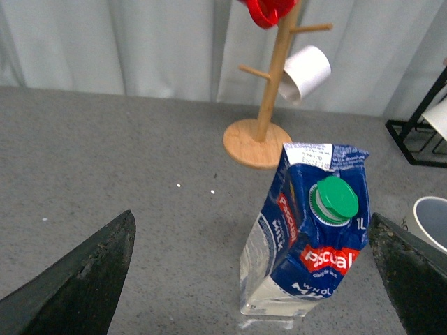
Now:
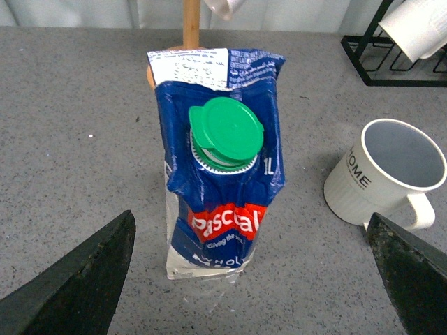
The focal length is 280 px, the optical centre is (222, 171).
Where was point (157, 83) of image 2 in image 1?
[291, 163]
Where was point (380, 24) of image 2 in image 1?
[423, 115]
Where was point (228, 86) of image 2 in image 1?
[330, 168]
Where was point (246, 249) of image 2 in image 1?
[338, 282]
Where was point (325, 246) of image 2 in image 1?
[378, 305]
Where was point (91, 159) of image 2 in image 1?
[179, 204]
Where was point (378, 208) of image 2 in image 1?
hidden
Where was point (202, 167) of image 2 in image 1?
[317, 219]
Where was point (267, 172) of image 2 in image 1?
[359, 227]
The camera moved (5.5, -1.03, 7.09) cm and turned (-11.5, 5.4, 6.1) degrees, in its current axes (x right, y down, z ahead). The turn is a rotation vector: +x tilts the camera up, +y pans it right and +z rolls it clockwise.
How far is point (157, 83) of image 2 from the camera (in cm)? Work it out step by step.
Match in image 1: (291, 163)
Lens distortion: small
Corrected for the turn = (291, 163) rotated by (11.5, -5.4, -6.1) degrees = (261, 100)
Parallax in x = 261 - 157 = 104 px
Pixels from centre = 261 - 222 = 39 px
Depth = (focal length · move right - pixels from centre · move ahead) / parallax = (280 · 5.5 - 39 · 7.09) / 104 = (1540 - 276.51) / 104 = 1263.49 / 104 = 12.1 cm
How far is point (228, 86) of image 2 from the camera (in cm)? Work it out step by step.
Match in image 1: (330, 168)
Lens distortion: small
Corrected for the turn = (330, 168) rotated by (11.5, -5.4, -6.1) degrees = (299, 102)
Parallax in x = 299 - 228 = 71 px
Pixels from centre = 299 - 222 = 77 px
Depth = (focal length · move right - pixels from centre · move ahead) / parallax = (280 · 5.5 - 77 · 7.09) / 71 = (1540 - 545.93) / 71 = 994.07 / 71 = 14.0 cm
